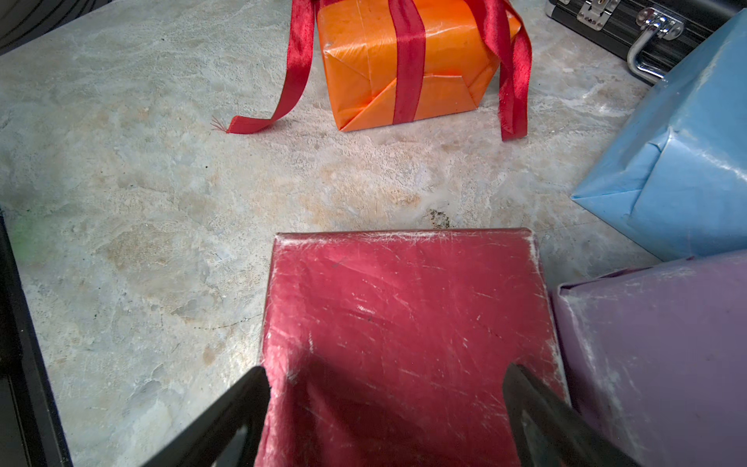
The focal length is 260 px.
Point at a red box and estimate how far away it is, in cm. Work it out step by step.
Pixel: (404, 291)
Opposite edges: (262, 347), (557, 347)
Apparent size = 557 - 262 = 295 px
Physical size ~ 12.6 cm
Depth = focal length * physical size / apparent size = 260 * 12.6 / 295 = 11.1 cm
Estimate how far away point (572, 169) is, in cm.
22.9
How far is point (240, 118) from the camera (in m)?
0.249
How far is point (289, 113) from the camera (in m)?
0.257
